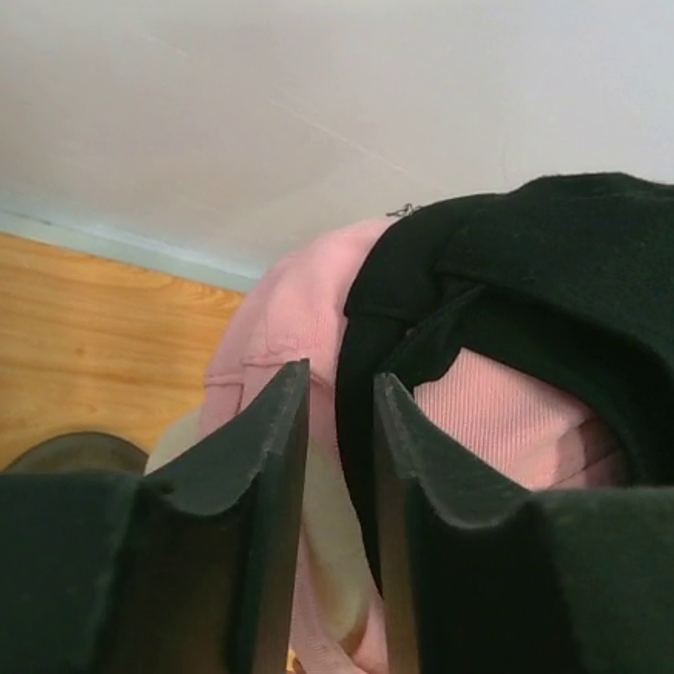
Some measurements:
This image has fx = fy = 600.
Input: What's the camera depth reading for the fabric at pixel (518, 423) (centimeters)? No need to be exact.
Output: Approximately 14cm
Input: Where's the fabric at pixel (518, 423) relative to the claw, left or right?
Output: Right
